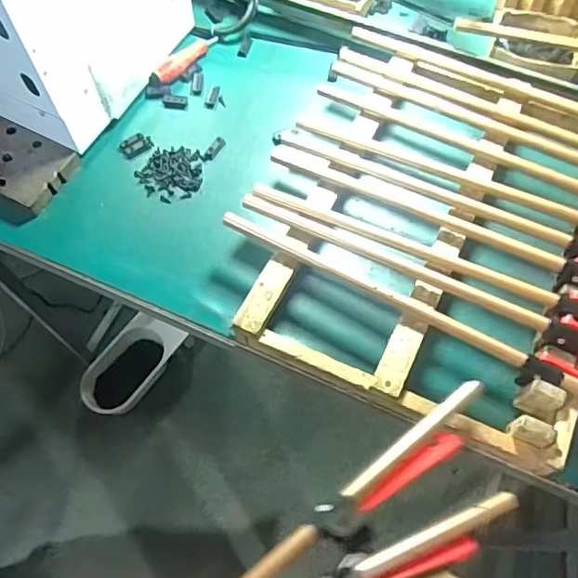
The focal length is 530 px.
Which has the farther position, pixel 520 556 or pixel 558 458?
pixel 520 556

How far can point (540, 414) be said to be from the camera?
0.579 m

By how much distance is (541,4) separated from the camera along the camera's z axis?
2.818ft

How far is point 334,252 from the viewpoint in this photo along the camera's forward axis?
0.703 m

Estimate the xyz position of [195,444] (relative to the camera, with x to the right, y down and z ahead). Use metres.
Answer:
(-0.246, 0.411, 1.408)

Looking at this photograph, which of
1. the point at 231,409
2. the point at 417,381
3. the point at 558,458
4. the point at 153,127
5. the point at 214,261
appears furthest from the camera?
the point at 231,409

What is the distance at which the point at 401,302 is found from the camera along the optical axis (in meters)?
0.597

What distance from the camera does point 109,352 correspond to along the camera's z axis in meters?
1.425

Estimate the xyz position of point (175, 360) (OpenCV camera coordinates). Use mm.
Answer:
(-308, 192, 1442)

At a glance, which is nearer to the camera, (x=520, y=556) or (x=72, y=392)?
(x=520, y=556)

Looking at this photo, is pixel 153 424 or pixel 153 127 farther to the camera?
pixel 153 424

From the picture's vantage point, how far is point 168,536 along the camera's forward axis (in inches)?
52.11

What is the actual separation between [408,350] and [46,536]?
1229mm

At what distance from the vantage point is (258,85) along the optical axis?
82.3 centimetres

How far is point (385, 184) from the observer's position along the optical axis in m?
0.693

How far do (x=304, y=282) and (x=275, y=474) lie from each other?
0.872 metres

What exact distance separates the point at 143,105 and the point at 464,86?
0.469 m

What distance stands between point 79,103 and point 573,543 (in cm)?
130.7

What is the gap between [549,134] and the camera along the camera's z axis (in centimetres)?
71.5

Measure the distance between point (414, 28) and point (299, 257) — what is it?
48.4cm

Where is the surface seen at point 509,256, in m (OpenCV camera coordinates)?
(0.276, -0.040, 0.668)

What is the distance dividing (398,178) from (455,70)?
223 millimetres

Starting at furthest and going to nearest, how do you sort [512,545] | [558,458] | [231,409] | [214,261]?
1. [231,409]
2. [512,545]
3. [214,261]
4. [558,458]
